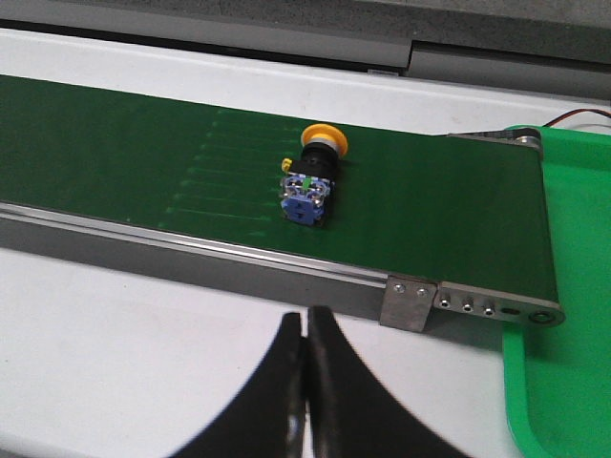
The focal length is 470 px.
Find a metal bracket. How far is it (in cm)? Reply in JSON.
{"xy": [408, 296], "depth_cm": 32.5}
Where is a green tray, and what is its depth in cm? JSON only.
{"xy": [557, 366], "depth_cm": 34.3}
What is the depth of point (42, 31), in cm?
63.8
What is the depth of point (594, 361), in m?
0.346
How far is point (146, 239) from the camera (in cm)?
34.8
